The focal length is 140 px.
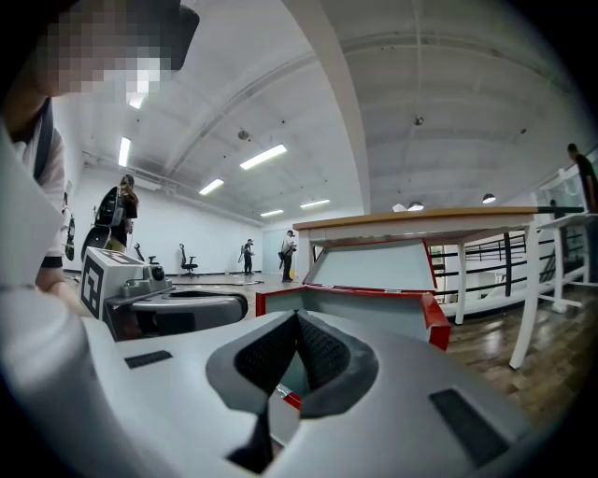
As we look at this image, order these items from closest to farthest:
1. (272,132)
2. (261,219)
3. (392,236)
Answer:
1. (392,236)
2. (272,132)
3. (261,219)

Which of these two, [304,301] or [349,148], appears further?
[349,148]

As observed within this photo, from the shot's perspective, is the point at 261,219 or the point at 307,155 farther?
the point at 261,219

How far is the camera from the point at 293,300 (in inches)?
14.20

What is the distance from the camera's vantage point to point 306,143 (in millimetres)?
3337

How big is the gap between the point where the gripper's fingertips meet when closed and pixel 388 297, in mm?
305

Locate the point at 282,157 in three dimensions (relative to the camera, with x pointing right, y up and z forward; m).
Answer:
(-0.468, 2.468, 3.849)

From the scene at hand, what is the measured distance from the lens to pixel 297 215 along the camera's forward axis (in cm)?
669.7

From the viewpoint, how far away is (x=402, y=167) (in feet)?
12.239

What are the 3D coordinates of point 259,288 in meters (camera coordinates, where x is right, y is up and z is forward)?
(-0.895, -1.127, 3.081)

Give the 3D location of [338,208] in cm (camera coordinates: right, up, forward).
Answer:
(180.4, 139.9, 610.0)

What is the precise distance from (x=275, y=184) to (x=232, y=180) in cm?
164.6

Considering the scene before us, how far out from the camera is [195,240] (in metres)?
4.713

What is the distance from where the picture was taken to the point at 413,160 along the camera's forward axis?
3330mm

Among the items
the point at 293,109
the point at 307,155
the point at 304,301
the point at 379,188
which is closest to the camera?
the point at 304,301

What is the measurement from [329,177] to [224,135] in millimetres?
3644

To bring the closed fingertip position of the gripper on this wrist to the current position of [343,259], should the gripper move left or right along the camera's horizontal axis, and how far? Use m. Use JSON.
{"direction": "right", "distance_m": 0.163}

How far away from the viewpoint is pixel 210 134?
2.685m

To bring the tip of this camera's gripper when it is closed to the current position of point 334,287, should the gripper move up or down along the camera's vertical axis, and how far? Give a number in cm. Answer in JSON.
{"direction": "down", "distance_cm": 8.1}

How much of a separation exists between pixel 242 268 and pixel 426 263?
272.55 inches

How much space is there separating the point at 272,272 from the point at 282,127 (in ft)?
18.477

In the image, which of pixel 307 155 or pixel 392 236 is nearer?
pixel 392 236

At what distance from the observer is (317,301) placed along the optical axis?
0.387 metres

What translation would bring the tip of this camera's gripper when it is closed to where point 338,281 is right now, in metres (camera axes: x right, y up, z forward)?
(0.130, -0.074, 0.305)

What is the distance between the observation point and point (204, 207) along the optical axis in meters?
5.127

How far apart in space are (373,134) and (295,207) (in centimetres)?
453.9

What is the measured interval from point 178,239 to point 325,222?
18.561ft
